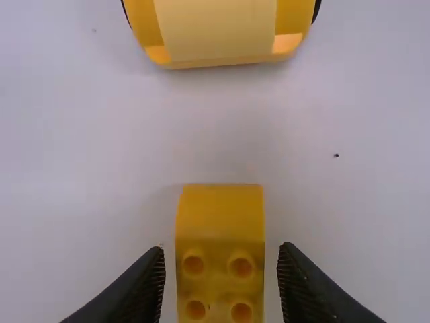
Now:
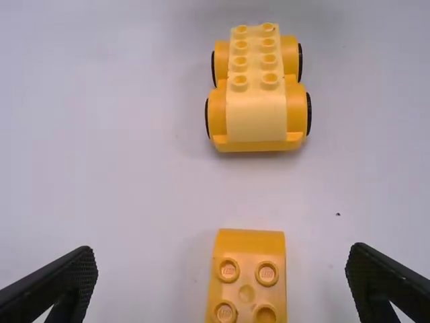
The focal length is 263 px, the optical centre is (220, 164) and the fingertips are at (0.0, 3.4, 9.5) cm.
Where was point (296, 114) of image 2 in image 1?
[294, 3]
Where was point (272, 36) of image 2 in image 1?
out of view
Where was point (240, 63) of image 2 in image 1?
out of view
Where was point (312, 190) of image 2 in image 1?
[307, 119]
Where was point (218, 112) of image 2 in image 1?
[142, 5]
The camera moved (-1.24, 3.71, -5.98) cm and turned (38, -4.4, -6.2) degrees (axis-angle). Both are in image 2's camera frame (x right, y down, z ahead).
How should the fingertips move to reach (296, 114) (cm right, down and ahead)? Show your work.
Match in image 1: (294, 3)
Lens distortion: small
With the camera's turn undone = (294, 3) rotated by (-38, 4.4, 6.2) degrees = (311, 201)
Parallax in y = 201 − 114 = 87 px
Pixels from centre = 201 − 164 = 37 px
Depth = (focal length × move down − pixels from centre × move ahead) / parallax = (263 × 3.71 − 37 × (-5.98)) / 87 = (975.73 − (-221.26)) / 87 = 1196.99 / 87 = 13.8 cm
Right of the camera = (x − centre x) × depth / focal length = (296 − 220) × 13.8 / 263 = 4.0 cm
Down from the camera = (y − centre y) × depth / focal length = (114 − 164) × 13.8 / 263 = -2.6 cm
Offset = (right, down, depth) − fingertips = (4.0, -2.6, 13.8) − (0.0, 3.4, 9.5) = (4.0, -6.0, 4.3) cm
Between the fingers? no
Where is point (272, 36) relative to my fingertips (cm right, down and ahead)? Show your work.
Match in image 1: out of view, so can't triangulate
Depth by eye ≈ 16.2 cm
Right of the camera = (x − centre x) × depth / focal length = (272 − 220) × 16.2 / 263 = 3.2 cm
Down from the camera = (y − centre y) × depth / focal length = (36 − 164) × 16.2 / 263 = -7.9 cm
Offset = (right, down, depth) − fingertips = (3.2, -7.9, 16.2) − (0.0, 3.4, 9.5) = (3.2, -11.3, 6.7) cm
Between the fingers? no
